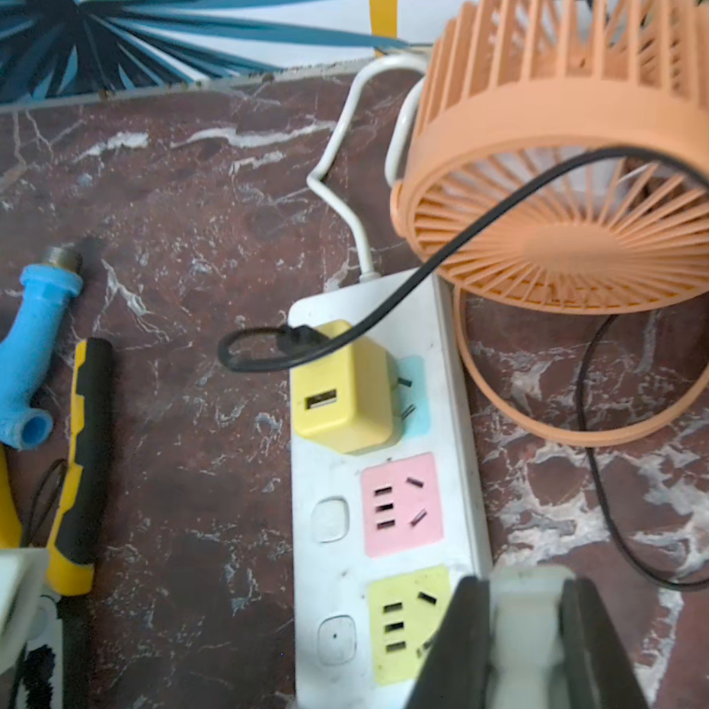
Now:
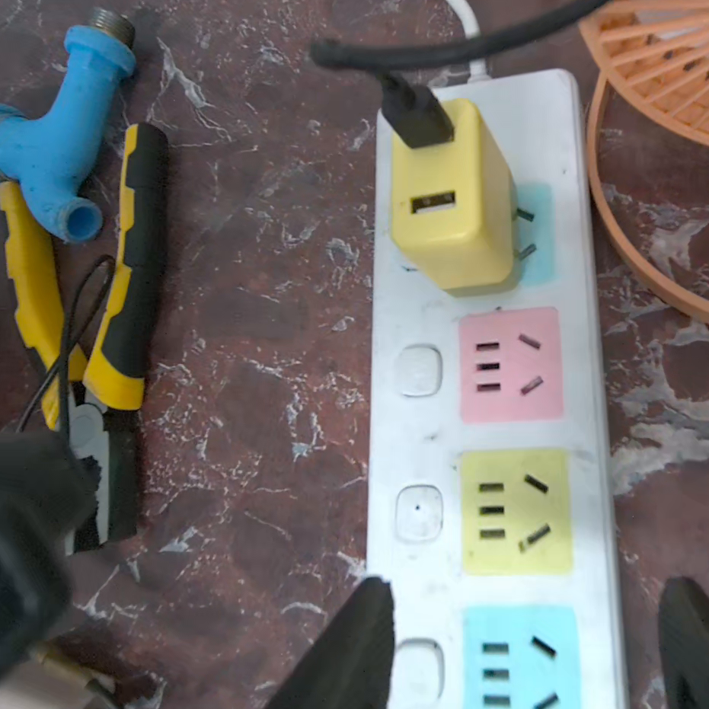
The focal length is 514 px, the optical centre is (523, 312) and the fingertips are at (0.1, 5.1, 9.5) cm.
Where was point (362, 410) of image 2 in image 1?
[290, 560]
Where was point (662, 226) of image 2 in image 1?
[518, 369]
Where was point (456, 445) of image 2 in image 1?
[363, 577]
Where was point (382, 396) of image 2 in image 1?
[302, 546]
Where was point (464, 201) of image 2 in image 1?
[343, 395]
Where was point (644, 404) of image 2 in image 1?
[517, 515]
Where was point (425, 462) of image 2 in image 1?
[339, 596]
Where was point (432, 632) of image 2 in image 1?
out of view
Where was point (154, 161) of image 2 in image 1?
[102, 371]
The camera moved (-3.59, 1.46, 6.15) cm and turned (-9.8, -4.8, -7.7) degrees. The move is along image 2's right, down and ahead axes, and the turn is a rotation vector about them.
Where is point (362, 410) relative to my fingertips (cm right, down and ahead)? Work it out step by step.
In image 1: (290, 560)
Lens distortion: small
Without the rotation = (290, 560) rotated by (9.8, 4.8, 7.7) degrees = (329, 426)
Disparity in x = 329 - 362 = -33 px
Pixels from centre = 329 - 523 = -194 px
Depth = (focal length * move right - pixels from centre * move ahead) / disparity = (514 * (-3.59) - (-194) * 6.15) / (-33) = (-1845.26 - (-1193.1)) / (-33) = -652.16 / (-33) = 19.8 cm
Right of the camera ≈ -6.2 cm
Down from the camera ≈ 3.6 cm
From the fingertips = (right, down, depth) - fingertips = (-6.2, 3.6, 19.8) - (0.1, 5.1, 9.5) = (-6.3, -1.5, 10.3) cm
Between the fingers? no
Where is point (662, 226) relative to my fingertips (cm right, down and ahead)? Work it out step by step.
In image 1: (518, 369)
Lens distortion: small
Without the rotation = (518, 369) rotated by (9.8, 4.8, 7.7) degrees = (559, 283)
Disparity in x = 559 - 662 = -103 px
Pixels from centre = 559 - 523 = 36 px
Depth = (focal length * move right - pixels from centre * move ahead) / disparity = (514 * (-3.59) - 36 * 6.15) / (-103) = (-1845.26 - 221.4) / (-103) = -2066.66 / (-103) = 20.1 cm
Right of the camera ≈ 5.4 cm
Down from the camera ≈ -3.1 cm
From the fingertips = (right, down, depth) - fingertips = (5.4, -3.1, 20.1) - (0.1, 5.1, 9.5) = (5.3, -8.2, 10.6) cm
Between the fingers? no
